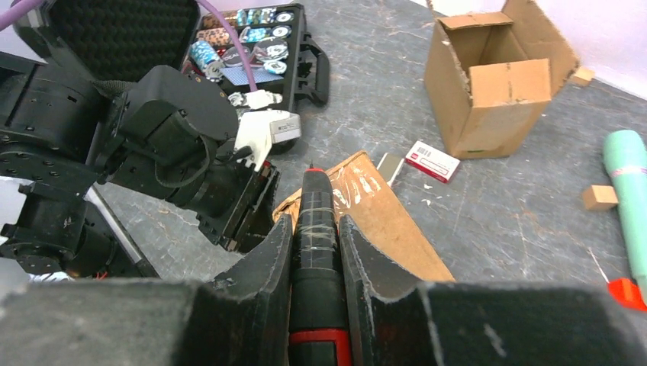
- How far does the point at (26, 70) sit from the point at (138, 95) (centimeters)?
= 7.5
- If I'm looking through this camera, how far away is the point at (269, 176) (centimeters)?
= 33.7
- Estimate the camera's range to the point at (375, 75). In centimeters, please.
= 59.7
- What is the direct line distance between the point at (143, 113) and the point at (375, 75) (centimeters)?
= 46.0
